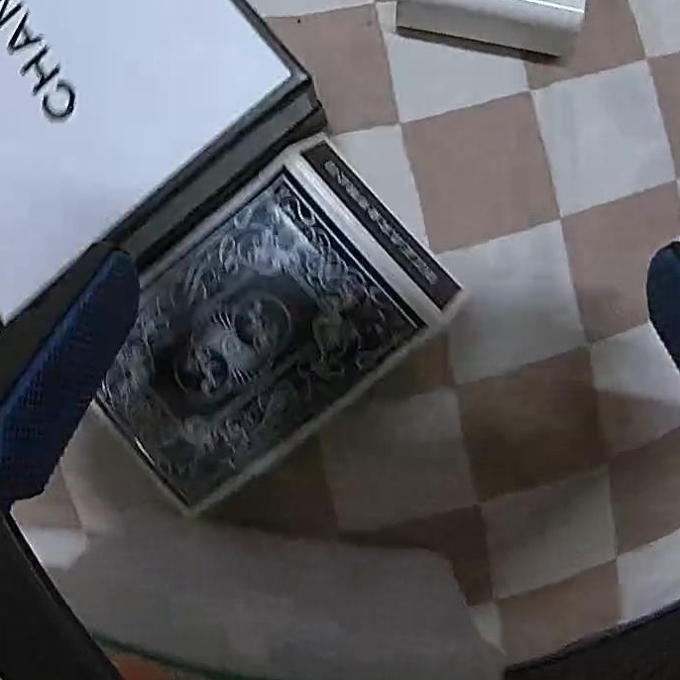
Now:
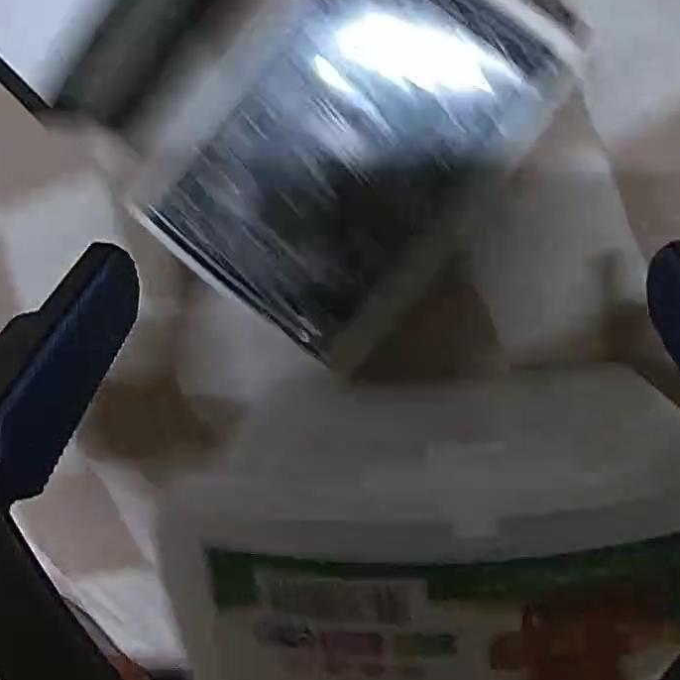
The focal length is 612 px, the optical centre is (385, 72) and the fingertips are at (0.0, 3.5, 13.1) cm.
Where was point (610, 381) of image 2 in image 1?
[417, 566]
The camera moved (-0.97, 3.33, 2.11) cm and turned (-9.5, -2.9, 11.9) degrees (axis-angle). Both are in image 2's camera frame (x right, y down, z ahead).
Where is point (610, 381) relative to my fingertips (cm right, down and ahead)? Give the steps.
Match in image 1: (417, 566)
Lens distortion: noticeable, but triangulation still works here
Corrected for the turn = (417, 566) rotated by (9.5, 2.9, -11.9) degrees = (525, 403)
Parallax in x = 525 − 610 = -85 px
Pixels from centre = 525 − 385 = 140 px
Depth = (focal length × move right − pixels from centre × move ahead) ÷ parallax = (612 × (-0.97) − 140 × 2.11) ÷ (-85) = (-593.64 − 295.4) ÷ (-85) = -889.04 ÷ (-85) = 10.5 cm
Right of the camera ≈ 4.5 cm
Down from the camera ≈ 6.2 cm
From the fingertips = (right, down, depth) − fingertips = (4.5, 6.2, 10.5) − (0.0, 3.5, 13.1) = (4.5, 2.7, -2.6) cm
If I closed now, would that point be between the fingertips? no
